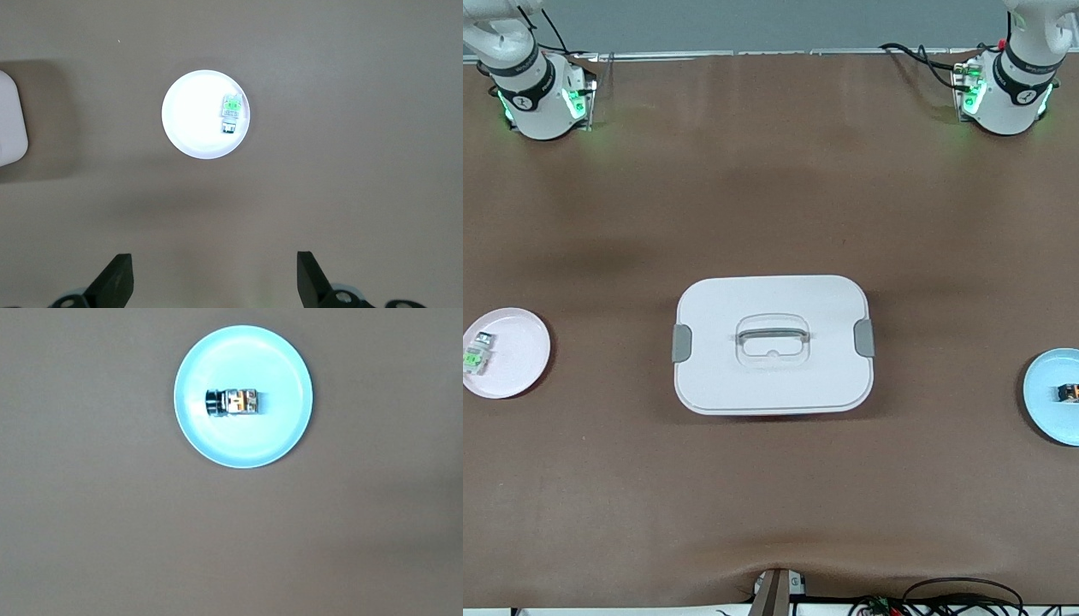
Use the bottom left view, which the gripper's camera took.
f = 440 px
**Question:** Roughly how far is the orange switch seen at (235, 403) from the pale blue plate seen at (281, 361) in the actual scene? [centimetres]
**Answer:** around 8.2 centimetres

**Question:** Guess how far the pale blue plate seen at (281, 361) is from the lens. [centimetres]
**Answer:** around 58.4 centimetres

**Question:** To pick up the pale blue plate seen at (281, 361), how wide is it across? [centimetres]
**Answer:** around 18.6 centimetres

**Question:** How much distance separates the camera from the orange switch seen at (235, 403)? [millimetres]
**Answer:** around 582 millimetres

